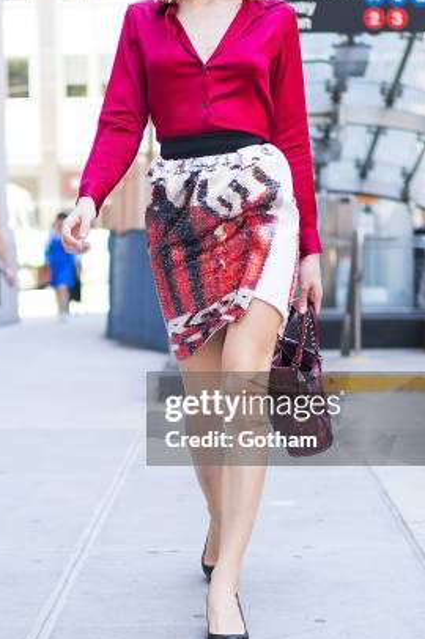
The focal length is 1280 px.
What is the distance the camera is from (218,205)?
3.28 metres

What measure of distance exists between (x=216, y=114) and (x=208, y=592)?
4.14 ft

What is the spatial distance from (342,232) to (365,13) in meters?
6.11

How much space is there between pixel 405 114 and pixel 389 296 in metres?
2.49

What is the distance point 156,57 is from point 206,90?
0.18m

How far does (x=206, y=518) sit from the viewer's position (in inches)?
186

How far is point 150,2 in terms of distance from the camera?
349 cm

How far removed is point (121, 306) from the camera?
1301cm

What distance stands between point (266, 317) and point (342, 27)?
28.1ft

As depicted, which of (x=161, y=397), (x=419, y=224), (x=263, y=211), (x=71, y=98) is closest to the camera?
(x=263, y=211)

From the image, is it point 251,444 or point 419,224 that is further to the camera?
point 419,224

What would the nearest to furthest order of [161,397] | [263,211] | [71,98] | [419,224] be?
[263,211], [161,397], [419,224], [71,98]

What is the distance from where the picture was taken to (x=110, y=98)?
3.48m

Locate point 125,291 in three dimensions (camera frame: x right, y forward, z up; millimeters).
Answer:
(-875, 12851, 276)

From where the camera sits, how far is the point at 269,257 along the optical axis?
330cm

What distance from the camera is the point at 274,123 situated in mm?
3452

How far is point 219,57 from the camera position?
3.31 meters

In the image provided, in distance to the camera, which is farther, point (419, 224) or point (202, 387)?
point (419, 224)

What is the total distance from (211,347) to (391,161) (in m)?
16.1

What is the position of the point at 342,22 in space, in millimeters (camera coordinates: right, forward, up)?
(1167, 11410, 2665)

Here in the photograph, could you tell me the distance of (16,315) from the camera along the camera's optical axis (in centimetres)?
1695

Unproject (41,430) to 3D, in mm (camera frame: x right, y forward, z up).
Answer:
(-919, 6945, -596)

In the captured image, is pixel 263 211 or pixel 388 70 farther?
pixel 388 70
